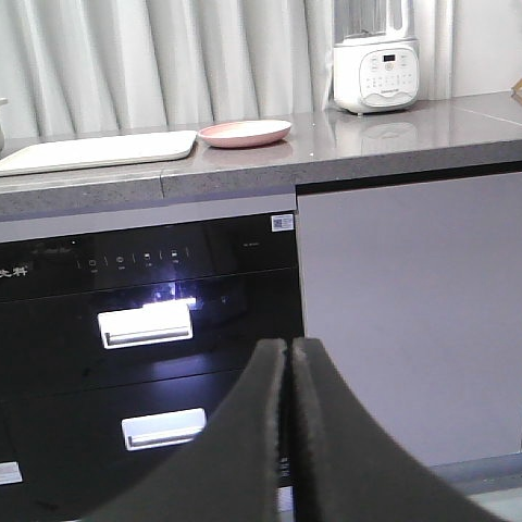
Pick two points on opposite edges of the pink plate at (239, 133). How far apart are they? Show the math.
Physical size ≈ 18.4 cm
Edge pixels: (199, 136), (288, 131)
Size in pixels = √((288 - 199)² + (136 - 131)²) = 89 px
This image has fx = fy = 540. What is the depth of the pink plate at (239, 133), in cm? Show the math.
Depth = focal length × physical size / size in pixels = 540 × 18.4 / 89 = 111.6 cm
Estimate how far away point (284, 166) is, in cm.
92.6
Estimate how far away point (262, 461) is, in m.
0.071
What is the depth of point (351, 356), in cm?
109.6
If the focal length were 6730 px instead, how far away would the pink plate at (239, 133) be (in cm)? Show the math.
Depth = focal length × physical size / size in pixels = 6730 × 18.4 / 89 = 1391.4 cm
